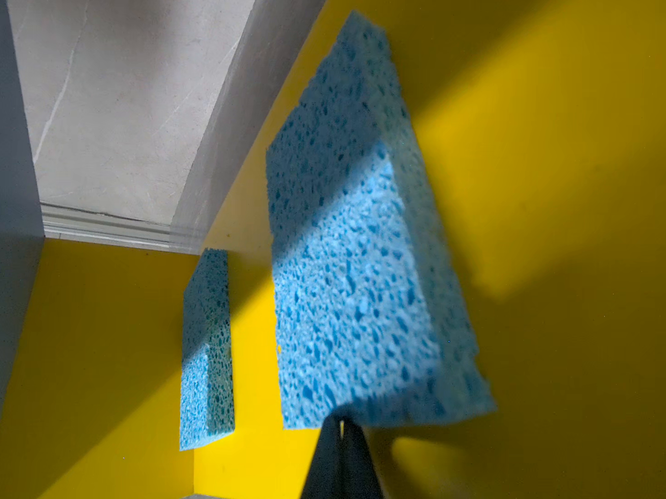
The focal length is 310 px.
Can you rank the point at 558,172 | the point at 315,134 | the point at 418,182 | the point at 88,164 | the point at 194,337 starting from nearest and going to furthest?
the point at 558,172
the point at 418,182
the point at 315,134
the point at 194,337
the point at 88,164

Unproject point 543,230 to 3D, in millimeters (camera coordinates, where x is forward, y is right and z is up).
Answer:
(60, 43, 4)

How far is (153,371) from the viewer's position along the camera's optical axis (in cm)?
25.8

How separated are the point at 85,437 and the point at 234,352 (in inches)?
5.00

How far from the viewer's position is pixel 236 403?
189mm

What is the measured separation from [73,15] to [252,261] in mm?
341

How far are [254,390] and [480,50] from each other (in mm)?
172

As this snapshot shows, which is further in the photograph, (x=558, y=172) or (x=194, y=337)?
(x=194, y=337)

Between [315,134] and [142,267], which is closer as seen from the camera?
[315,134]

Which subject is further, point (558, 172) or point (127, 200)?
point (127, 200)

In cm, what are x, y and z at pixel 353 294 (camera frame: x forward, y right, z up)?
(8.8, 0.6, -1.2)

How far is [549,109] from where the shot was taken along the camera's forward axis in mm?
62

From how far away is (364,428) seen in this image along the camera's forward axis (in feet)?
0.312

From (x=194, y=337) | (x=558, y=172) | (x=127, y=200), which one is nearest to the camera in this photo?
(x=558, y=172)

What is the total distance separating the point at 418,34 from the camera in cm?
9.3

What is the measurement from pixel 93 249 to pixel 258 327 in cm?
20.1

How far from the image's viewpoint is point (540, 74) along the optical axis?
0.064m

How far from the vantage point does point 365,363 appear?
81mm

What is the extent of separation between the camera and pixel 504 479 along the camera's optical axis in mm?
62

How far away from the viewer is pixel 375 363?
0.256 feet

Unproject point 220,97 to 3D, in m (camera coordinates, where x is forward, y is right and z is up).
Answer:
(0.380, -0.135, 0.171)

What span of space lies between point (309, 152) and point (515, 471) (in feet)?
0.347

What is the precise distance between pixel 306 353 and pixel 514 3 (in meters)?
0.105
